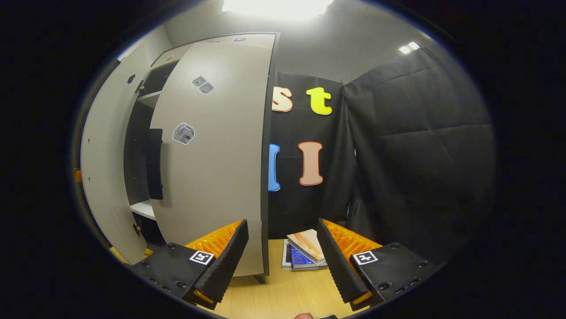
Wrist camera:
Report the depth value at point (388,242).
About 48.6 cm.
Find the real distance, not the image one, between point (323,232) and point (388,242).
About 76.7 cm.
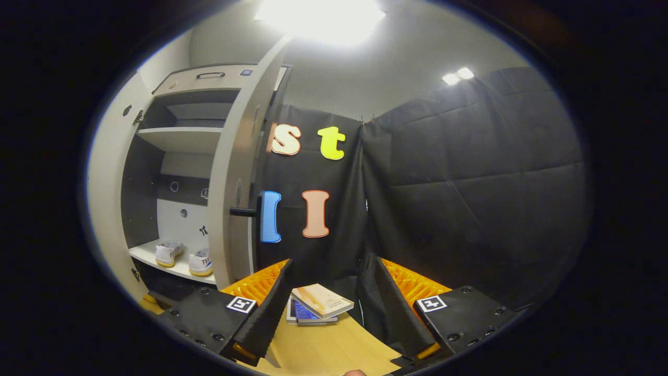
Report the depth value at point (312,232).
About 93.1 cm.
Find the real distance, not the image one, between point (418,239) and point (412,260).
About 11.9 cm.
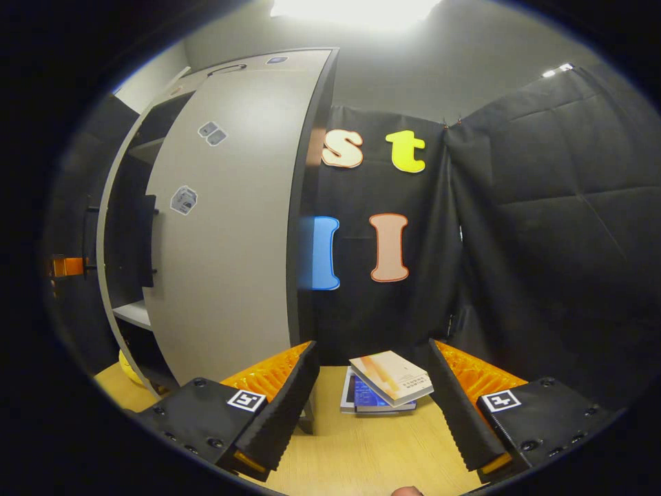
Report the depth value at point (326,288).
About 81.3 cm.
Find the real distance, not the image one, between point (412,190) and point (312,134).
About 68.0 cm.
